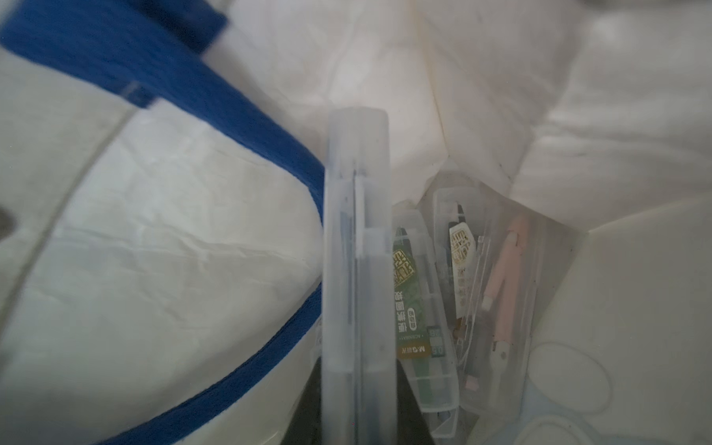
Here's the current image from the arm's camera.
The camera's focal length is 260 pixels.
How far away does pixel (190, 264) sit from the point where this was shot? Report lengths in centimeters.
Estimated at 14 centimeters.
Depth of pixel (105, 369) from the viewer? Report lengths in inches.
Roughly 4 inches.
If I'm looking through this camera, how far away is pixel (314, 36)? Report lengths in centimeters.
That's 8 centimeters.
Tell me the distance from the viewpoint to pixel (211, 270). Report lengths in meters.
It's roughly 0.15 meters from the lens.
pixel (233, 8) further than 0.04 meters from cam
yes
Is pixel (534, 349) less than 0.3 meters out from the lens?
yes
